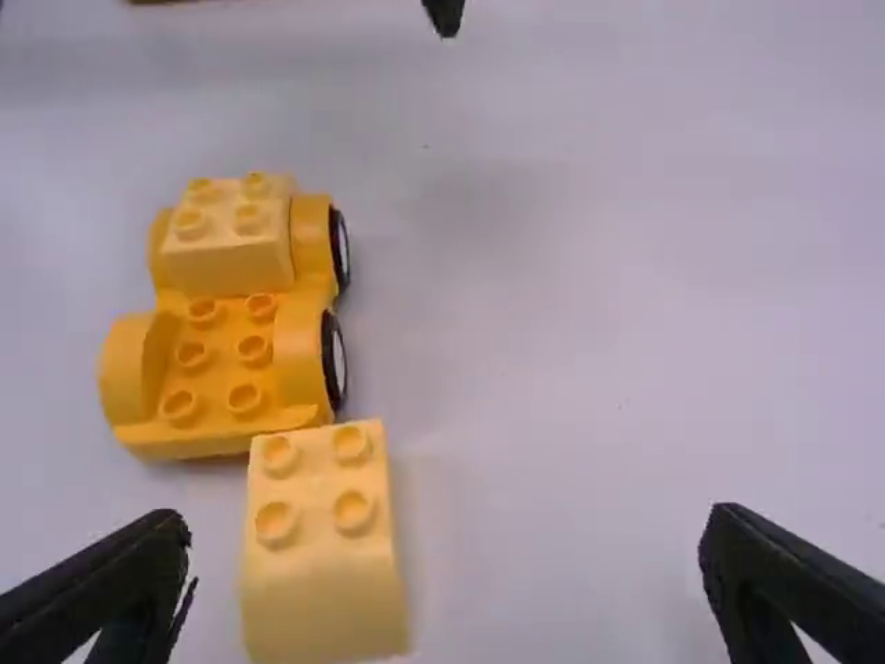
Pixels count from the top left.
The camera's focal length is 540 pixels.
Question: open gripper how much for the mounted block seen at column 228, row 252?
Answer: I'd say 3.4 cm.

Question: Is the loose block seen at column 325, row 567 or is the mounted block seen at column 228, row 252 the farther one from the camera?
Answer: The mounted block lies farther out.

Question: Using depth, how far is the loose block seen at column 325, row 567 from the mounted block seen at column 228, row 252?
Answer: Roughly 9.0 cm in a straight line.

